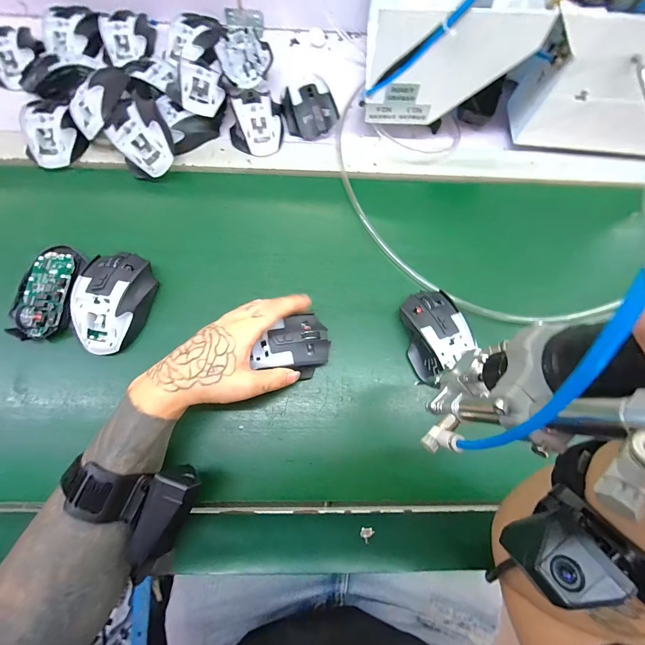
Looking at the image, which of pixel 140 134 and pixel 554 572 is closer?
pixel 554 572

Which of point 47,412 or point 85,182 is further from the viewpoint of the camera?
point 85,182

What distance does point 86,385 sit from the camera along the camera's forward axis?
0.331 metres

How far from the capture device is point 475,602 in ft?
1.277

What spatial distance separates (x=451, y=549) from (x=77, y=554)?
1.030ft

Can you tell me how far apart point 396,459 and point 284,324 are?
193 millimetres

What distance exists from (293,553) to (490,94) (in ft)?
2.130

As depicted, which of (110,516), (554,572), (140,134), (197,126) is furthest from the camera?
(197,126)

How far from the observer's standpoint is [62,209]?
1.401 ft

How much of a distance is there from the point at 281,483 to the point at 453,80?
0.512m

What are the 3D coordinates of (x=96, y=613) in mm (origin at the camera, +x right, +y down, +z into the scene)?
(-171, 221, 232)

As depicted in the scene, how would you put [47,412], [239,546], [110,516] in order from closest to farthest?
[110,516]
[239,546]
[47,412]

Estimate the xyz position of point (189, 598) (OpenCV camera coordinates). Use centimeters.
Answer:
(-17.5, 36.4, 40.2)

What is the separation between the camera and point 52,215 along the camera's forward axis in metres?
0.424

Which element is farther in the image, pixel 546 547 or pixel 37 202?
pixel 37 202

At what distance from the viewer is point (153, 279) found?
355 millimetres

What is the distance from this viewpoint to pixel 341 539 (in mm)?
290

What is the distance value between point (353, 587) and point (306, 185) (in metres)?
0.530

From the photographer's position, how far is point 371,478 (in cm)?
33.5

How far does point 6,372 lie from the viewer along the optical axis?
332 mm

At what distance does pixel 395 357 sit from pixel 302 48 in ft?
1.717

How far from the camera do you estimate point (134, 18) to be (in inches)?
18.07

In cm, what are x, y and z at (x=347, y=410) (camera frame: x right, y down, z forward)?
(2.7, 9.7, 33.5)
